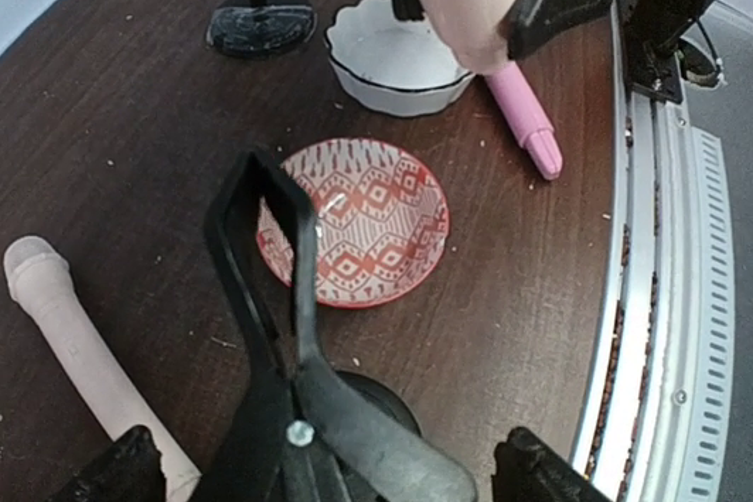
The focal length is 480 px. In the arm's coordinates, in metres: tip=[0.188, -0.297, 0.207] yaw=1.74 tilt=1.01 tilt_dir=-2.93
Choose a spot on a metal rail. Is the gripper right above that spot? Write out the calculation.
Metal rail: at (658, 280)
Spot straight below the gripper: (329, 457)
Gap right in the picture ~ 0.244 m
Gap up in the picture ~ 0.117 m
Picture right, in the arm's axes = (cos(yaw), sin(yaw)) = (cos(1.74), sin(1.74)) = (-0.168, 0.986)
Picture up, in the arm's axes = (-sin(yaw), cos(yaw)) = (-0.986, -0.168)
Move = gap right * picture right + gap up * picture up = 0.244 * (-0.168, 0.986) + 0.117 * (-0.986, -0.168) = (-0.156, 0.221) m
Goal = tip + move = (0.188, -0.297) + (-0.156, 0.221) = (0.032, -0.076) m
Length of the move = sqrt((-0.156)**2 + 0.221**2) = 0.271 m
Lined up (within 0.02 m)? 0.271 >= 0.02, so no
